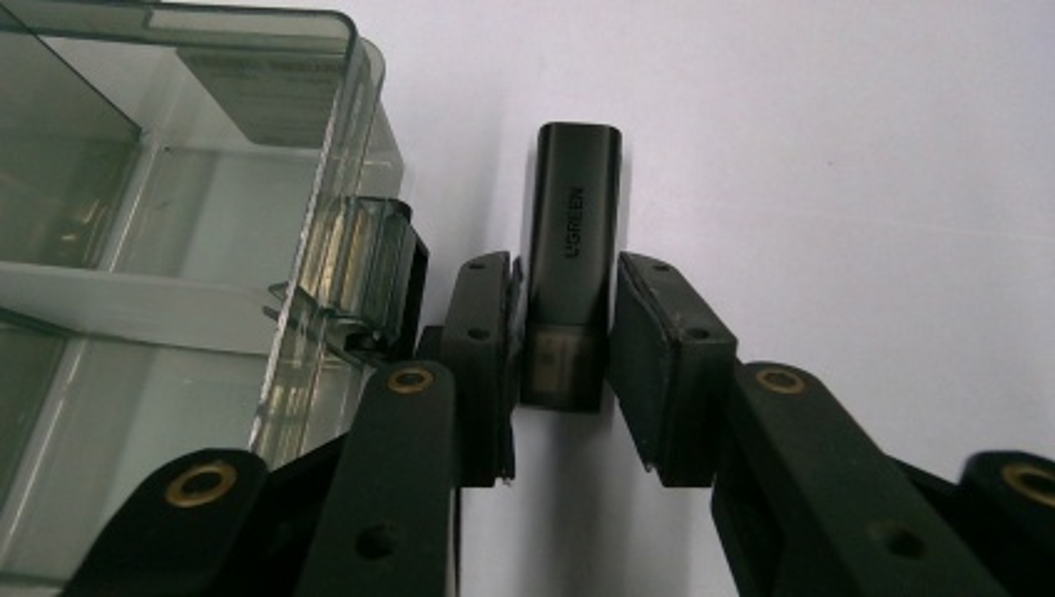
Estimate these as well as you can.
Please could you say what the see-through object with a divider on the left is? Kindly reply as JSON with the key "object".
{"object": "clear plastic container"}
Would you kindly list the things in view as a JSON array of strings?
["clear plastic container", "dark UGREEN device", "black gripper", "white surface"]
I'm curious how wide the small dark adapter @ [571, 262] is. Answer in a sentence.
It measures about 0.017m.
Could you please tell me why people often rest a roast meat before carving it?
Resting helps the meat keep more of its juices when it is cut.
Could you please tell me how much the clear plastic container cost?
Sorry, the photo can't show that.
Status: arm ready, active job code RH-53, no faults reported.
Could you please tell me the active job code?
RH-53
